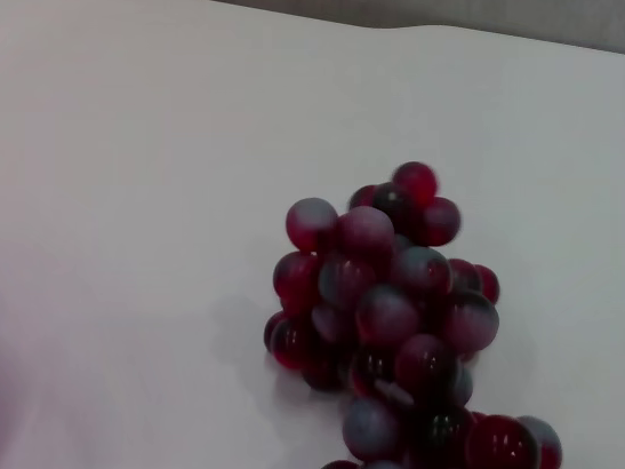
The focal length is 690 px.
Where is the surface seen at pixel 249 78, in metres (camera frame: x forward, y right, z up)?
(0.419, -0.038, 0.094)

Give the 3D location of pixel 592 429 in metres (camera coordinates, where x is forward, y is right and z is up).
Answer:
(0.245, 0.099, -0.069)

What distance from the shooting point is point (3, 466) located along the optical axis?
0.226m

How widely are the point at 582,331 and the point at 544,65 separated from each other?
0.723 ft

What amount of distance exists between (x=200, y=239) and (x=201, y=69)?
6.12 inches

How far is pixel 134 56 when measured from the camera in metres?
0.434

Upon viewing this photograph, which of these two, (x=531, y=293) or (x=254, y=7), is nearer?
(x=531, y=293)

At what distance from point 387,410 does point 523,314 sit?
4.25 inches

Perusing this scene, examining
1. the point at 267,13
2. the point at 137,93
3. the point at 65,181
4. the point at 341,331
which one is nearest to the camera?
the point at 341,331

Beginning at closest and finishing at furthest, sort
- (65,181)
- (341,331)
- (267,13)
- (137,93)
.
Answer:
(341,331)
(65,181)
(137,93)
(267,13)

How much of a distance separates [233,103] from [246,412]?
0.680 feet

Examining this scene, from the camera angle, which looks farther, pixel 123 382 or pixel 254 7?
pixel 254 7

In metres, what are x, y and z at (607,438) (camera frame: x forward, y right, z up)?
(0.243, 0.104, -0.072)

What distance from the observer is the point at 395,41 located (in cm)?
46.0

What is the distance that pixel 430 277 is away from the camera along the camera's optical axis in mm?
215

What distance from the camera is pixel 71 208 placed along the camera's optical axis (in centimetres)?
32.2

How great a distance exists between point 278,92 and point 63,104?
12.0 cm

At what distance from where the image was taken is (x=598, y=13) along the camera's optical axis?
0.435 meters

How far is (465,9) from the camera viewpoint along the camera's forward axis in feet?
1.516

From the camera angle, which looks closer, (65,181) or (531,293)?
(531,293)

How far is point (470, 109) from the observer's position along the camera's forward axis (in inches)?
15.86

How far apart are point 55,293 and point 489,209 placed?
7.88 inches

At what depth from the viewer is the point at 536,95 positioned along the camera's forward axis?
0.416 meters
